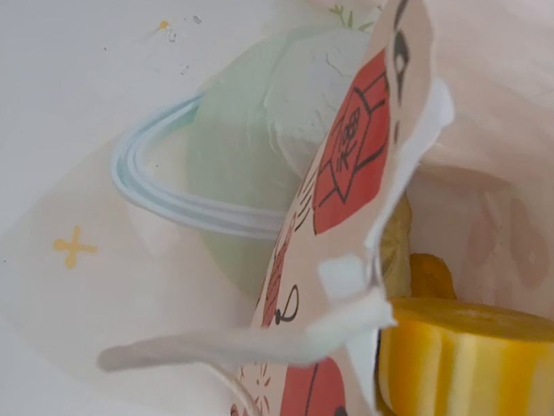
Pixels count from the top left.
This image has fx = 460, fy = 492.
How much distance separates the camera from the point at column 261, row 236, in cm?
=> 31.2
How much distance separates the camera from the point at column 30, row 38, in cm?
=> 31.4
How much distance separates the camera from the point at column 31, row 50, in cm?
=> 31.3
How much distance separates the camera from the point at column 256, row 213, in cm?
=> 31.3
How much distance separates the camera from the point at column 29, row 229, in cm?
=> 30.7
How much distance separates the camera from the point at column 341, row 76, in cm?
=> 32.3
